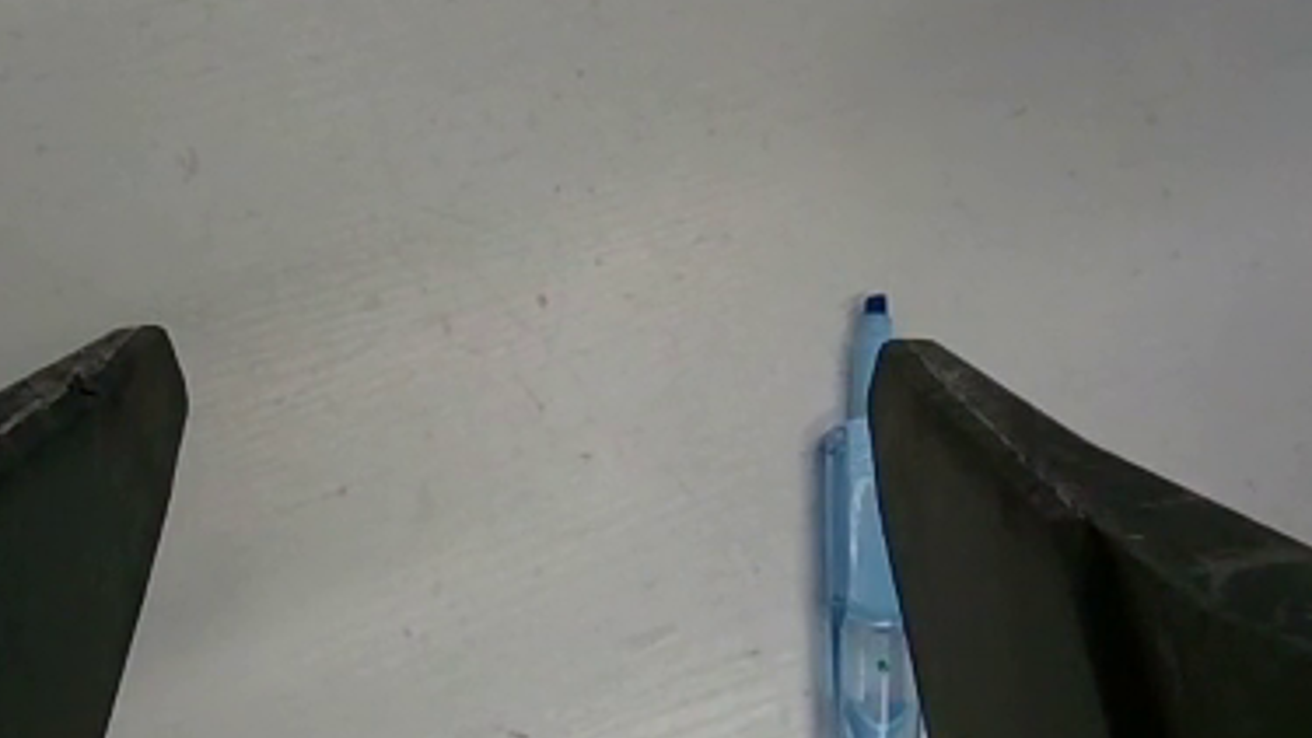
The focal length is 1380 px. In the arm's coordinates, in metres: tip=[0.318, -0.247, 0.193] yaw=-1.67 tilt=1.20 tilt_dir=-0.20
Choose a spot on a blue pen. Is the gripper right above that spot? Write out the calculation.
Blue pen: at (879, 708)
Where the gripper would land: (370, 507)
Error right in the image ≈ 0.118 m
Error up in the image ≈ -0.044 m
Image right, in the arm's axes = (cos(yaw), sin(yaw)) = (cos(-1.67), sin(-1.67)) = (-0.099, -0.995)
Image up, in the arm's axes = (-sin(yaw), cos(yaw)) = (0.995, -0.099)
Move = error right * image right + error up * image up = 0.118 * (-0.099, -0.995) + (-0.044) * (0.995, -0.099) = (-0.055, -0.113) m
Goal = tip + move = (0.318, -0.247) + (-0.055, -0.113) = (0.263, -0.360) m
Distance to move = sqrt((-0.055)^2 + (-0.113)^2) = 0.126 m
Lined up (within 0.02 m)? 0.126 >= 0.02, so no
